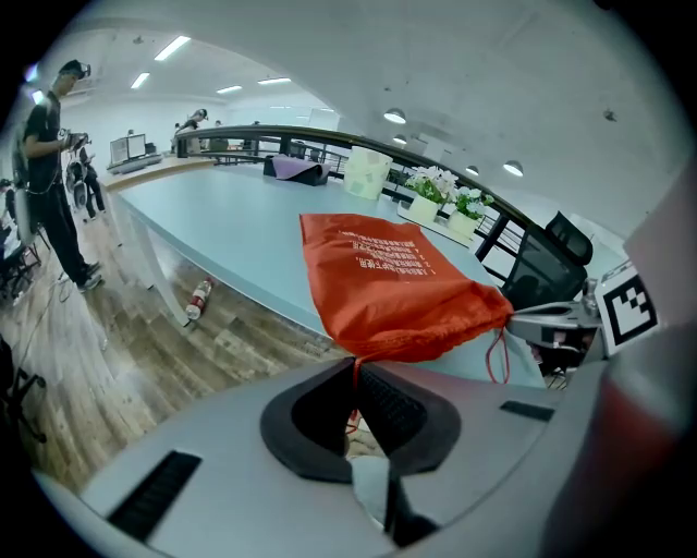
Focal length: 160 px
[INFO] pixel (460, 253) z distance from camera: 44.3 centimetres
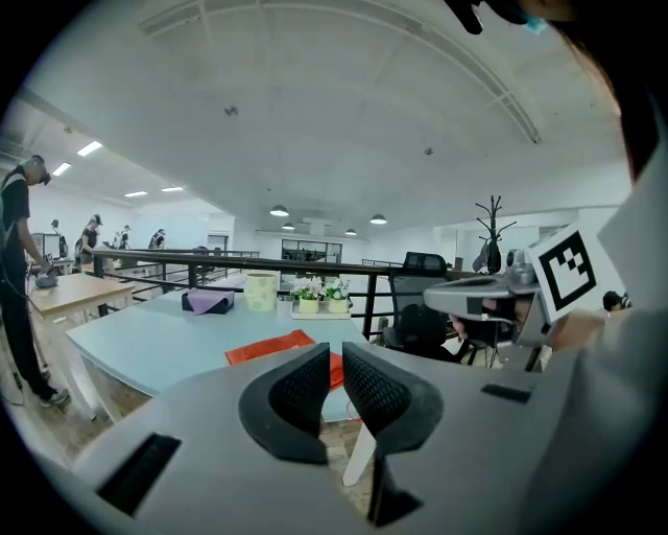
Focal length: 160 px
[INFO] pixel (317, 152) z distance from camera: 296.1 centimetres
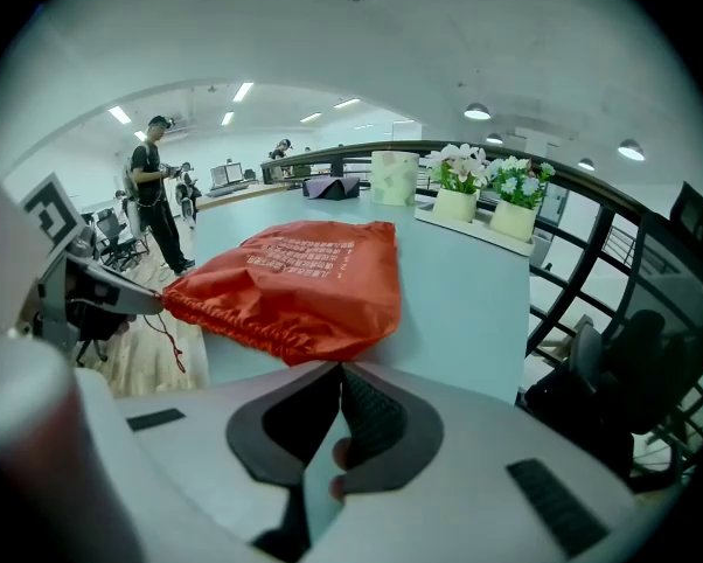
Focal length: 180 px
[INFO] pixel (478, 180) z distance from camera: 30.9 centimetres
